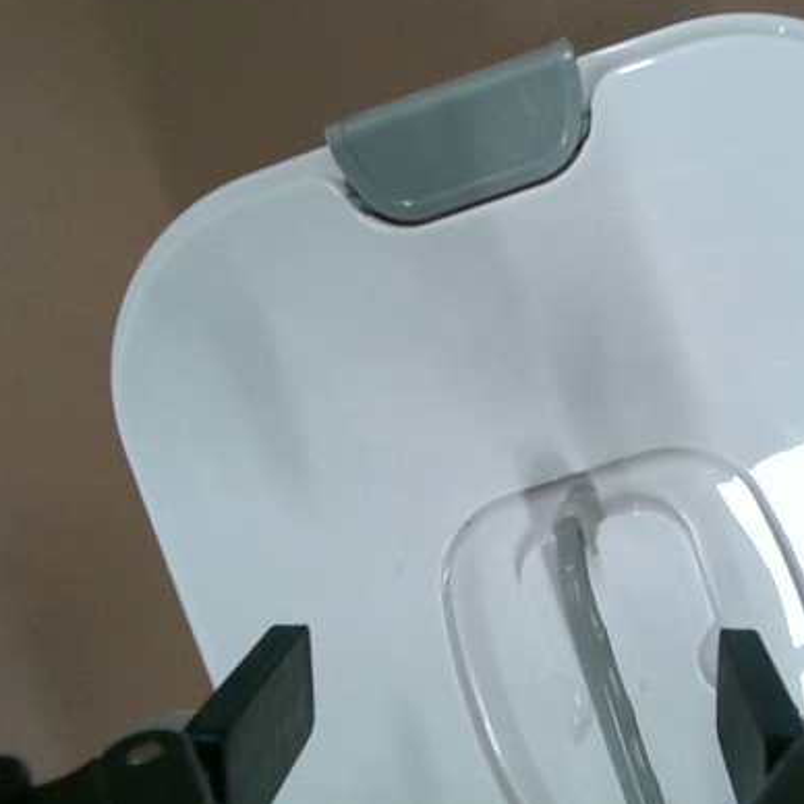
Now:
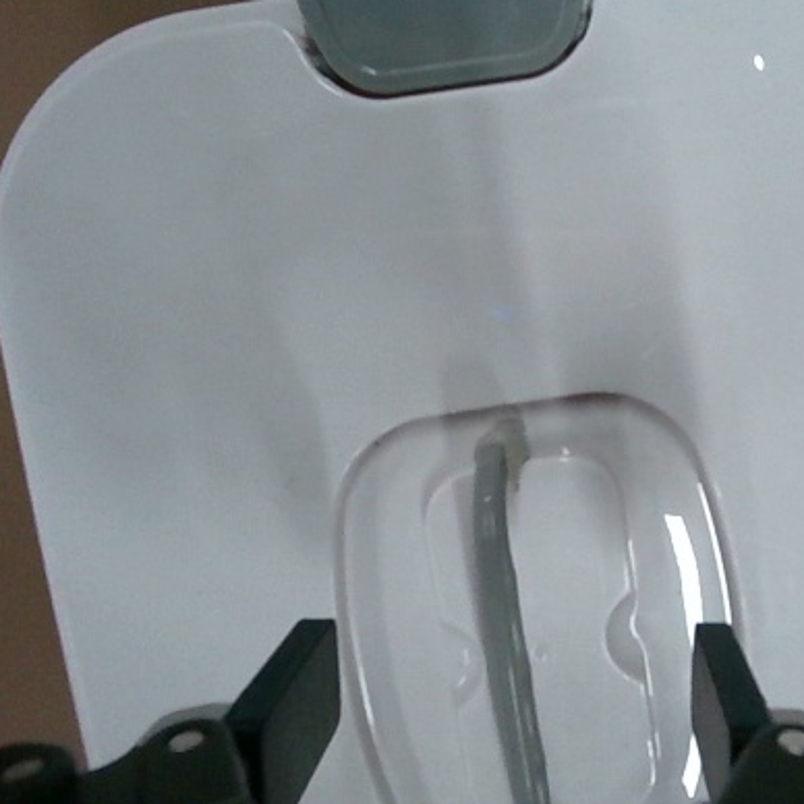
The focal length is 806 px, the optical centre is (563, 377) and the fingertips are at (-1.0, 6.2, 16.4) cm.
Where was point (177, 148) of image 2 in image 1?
[253, 298]
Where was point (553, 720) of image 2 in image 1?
[664, 746]
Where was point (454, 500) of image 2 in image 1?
[544, 564]
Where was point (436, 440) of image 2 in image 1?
[519, 512]
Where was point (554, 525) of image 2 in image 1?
[637, 571]
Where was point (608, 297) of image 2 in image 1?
[651, 363]
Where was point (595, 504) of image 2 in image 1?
[671, 547]
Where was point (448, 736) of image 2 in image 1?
[573, 770]
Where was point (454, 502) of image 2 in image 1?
[544, 566]
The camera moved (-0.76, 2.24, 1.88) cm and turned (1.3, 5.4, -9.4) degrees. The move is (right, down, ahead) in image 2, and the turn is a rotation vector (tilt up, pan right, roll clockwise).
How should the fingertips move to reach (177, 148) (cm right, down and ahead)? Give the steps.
Same point in image 1: (253, 298)
Lens distortion: small
Without the rotation = (253, 298) rotated by (-1.3, -5.4, 9.4) degrees = (180, 256)
Disparity in y = 256 - 148 = 108 px
Pixels from centre = 256 - 377 = -121 px
Depth = (focal length * move down - pixels from centre * move ahead) / disparity = (806 * 2.24 - (-121) * 1.88) / 108 = (1805.44 - (-227.48)) / 108 = 2032.92 / 108 = 18.8 cm
Right of the camera ≈ -9.2 cm
Down from the camera ≈ -5.4 cm
Offset = (right, down, depth) - fingertips = (-9.2, -5.4, 18.8) - (-1.0, 6.2, 16.4) = (-8.2, -11.6, 2.4) cm
Is that point where the fingertips would close? no
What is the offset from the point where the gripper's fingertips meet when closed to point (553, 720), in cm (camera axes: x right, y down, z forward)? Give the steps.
Same point in image 1: (664, 746)
Lens distortion: small
Without the rotation = (664, 746) rotated by (-1.3, -5.4, 9.4) degrees = (525, 772)
Disparity in y = 772 - 720 = 52 px
Pixels from centre = 772 - 377 = 395 px
Depth = (focal length * move down - pixels from centre * move ahead) / disparity = (806 * 2.24 - 395 * 1.88) / 52 = (1805.44 - 742.6) / 52 = 1062.84 / 52 = 20.4 cm
Right of the camera = (x - centre x) * depth / focal length = (553 - 563) * 20.4 / 806 = -0.3 cm
Down from the camera = (y - centre y) * depth / focal length = (720 - 377) * 20.4 / 806 = 8.7 cm
Offset = (right, down, depth) - fingertips = (-0.3, 8.7, 20.4) - (-1.0, 6.2, 16.4) = (0.7, 2.5, 4.0) cm
Is that point where the fingertips would close? no
